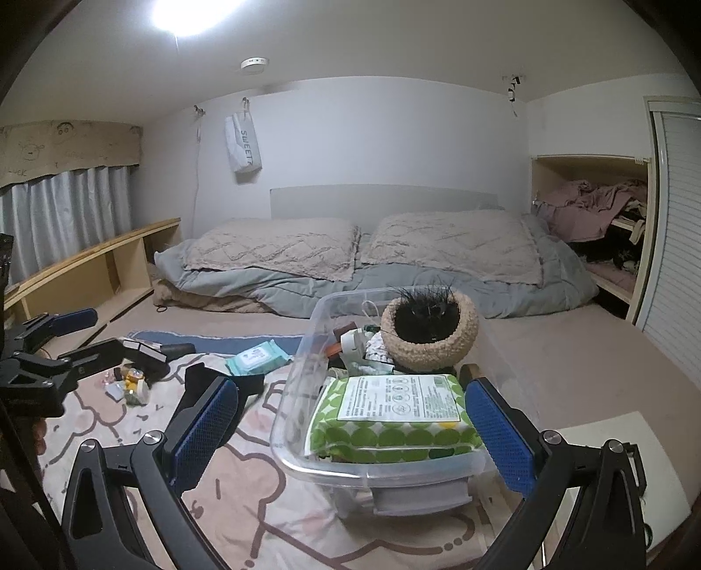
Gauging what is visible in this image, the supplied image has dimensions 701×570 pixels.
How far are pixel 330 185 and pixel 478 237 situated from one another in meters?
0.711

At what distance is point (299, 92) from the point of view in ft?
3.282

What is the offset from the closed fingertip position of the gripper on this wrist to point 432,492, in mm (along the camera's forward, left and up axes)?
(49, -66, -123)

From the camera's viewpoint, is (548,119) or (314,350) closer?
(314,350)

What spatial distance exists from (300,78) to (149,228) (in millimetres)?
1017

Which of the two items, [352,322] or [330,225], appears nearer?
[352,322]

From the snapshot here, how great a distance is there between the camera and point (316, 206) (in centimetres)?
123.3

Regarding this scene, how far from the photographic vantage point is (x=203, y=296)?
0.907 metres

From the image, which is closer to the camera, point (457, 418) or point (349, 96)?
point (457, 418)

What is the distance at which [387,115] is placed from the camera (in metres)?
1.058

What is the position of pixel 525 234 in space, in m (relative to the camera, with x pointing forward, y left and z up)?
(0.895, -0.683, 0.267)

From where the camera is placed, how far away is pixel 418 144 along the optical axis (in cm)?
111.5

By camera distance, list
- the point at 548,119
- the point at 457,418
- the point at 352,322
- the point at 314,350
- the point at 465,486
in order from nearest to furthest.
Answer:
the point at 465,486 → the point at 457,418 → the point at 314,350 → the point at 352,322 → the point at 548,119

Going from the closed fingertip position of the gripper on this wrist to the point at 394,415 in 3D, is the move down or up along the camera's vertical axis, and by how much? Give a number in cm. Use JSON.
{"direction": "down", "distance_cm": 7.1}

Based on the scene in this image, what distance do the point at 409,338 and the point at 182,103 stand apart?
1553mm

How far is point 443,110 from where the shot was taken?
1034 mm

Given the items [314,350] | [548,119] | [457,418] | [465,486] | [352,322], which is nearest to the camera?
[465,486]

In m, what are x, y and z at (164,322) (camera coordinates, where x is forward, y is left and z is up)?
(0.815, 0.690, -0.075)

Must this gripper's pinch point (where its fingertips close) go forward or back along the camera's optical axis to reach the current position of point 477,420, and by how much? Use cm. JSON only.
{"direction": "back", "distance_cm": 3.5}

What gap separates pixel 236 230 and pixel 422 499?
42.61 inches

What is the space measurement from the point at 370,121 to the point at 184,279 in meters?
1.070

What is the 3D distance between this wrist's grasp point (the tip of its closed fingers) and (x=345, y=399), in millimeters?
156

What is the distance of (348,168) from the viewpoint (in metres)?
1.170

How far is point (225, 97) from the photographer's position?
981 millimetres

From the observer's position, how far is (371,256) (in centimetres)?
92.4

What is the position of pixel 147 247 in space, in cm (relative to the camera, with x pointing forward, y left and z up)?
(123.5, 121.3, 31.6)

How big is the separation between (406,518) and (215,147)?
1.569 meters
